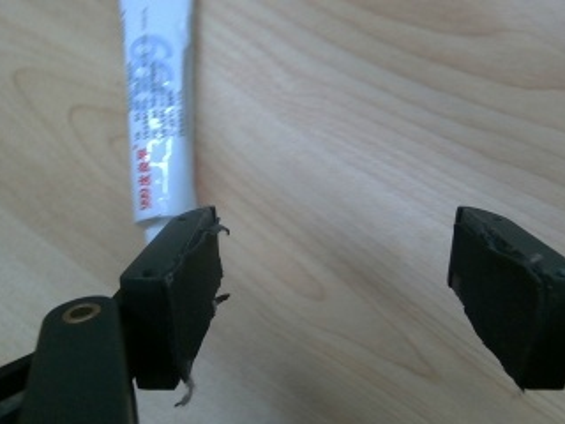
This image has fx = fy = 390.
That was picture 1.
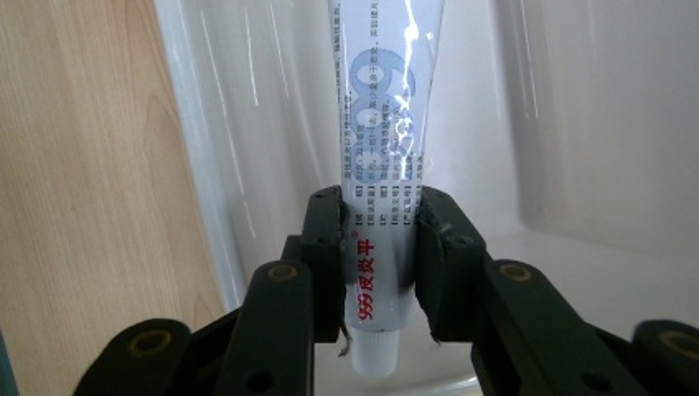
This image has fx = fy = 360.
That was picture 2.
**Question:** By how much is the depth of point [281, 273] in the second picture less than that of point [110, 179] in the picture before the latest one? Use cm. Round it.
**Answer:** 8 centimetres.

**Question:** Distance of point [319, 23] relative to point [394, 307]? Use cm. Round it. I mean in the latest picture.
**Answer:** Around 18 centimetres.

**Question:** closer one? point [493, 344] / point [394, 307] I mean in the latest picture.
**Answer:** Point [493, 344].

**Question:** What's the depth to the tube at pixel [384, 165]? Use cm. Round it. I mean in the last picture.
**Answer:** Around 9 centimetres.

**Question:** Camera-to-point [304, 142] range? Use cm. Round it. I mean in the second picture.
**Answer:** Around 22 centimetres.

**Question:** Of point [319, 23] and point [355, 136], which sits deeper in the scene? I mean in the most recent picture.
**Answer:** Point [319, 23].

